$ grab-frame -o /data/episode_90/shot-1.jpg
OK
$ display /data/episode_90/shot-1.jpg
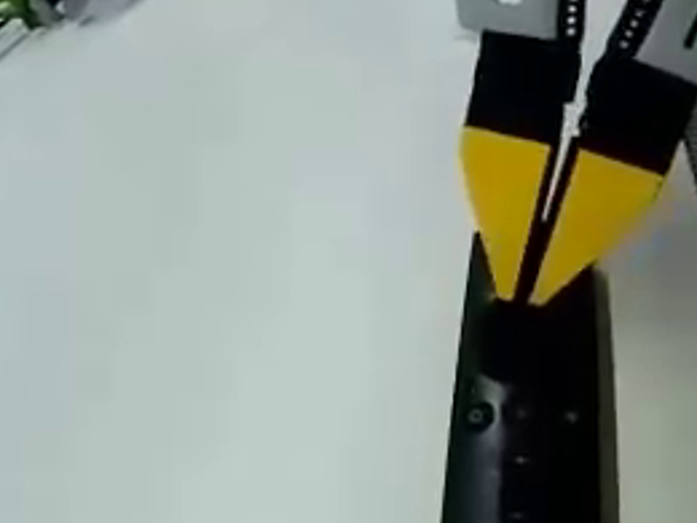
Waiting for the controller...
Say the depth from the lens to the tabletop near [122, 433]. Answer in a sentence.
The range from the camera to the tabletop near [122, 433] is 193 mm.

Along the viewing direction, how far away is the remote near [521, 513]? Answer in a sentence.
Relative to the camera, the remote near [521, 513] sits at a depth of 130 mm.

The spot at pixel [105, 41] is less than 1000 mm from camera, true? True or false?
true

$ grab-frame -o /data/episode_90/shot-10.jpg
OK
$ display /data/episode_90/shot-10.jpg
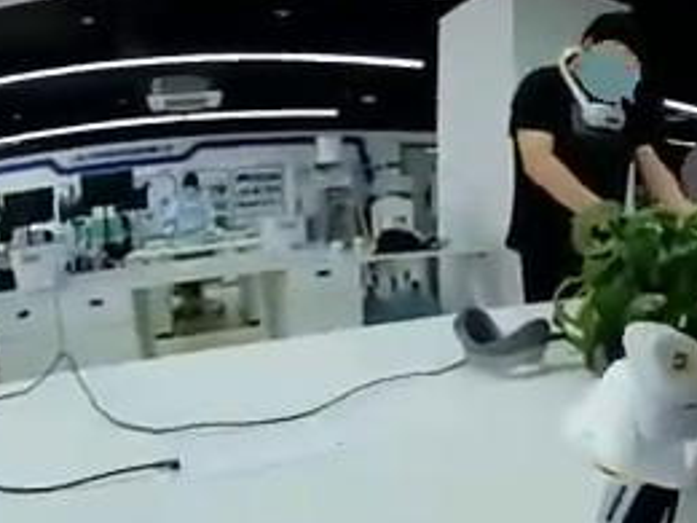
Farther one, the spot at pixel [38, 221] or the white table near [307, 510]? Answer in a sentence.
As for the spot at pixel [38, 221] and the white table near [307, 510], the farther away is the spot at pixel [38, 221].

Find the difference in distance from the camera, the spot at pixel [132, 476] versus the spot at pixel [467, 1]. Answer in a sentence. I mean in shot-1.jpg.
The spot at pixel [132, 476] is more remote from the camera than the spot at pixel [467, 1] by 63 mm.

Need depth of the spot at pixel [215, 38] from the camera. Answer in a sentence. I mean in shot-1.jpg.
The distance between the lens and the spot at pixel [215, 38] is 373 mm.

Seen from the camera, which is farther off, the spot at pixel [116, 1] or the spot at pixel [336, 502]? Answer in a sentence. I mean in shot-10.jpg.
Of the spot at pixel [116, 1] and the spot at pixel [336, 502], the camera is farther from the spot at pixel [116, 1].

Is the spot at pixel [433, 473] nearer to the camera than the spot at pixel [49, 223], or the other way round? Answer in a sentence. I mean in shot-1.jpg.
Checking the spot at pixel [49, 223] against the spot at pixel [433, 473], the one with less depth is the spot at pixel [433, 473].

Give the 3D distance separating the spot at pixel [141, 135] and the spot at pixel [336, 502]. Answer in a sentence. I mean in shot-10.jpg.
Measured in 3D, the distance from the spot at pixel [141, 135] to the spot at pixel [336, 502] is 3661 mm.

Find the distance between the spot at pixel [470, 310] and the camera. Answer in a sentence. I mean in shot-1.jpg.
Along the camera's viewing axis, the spot at pixel [470, 310] is 172 mm out.

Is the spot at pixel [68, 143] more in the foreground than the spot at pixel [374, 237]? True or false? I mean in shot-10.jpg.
false

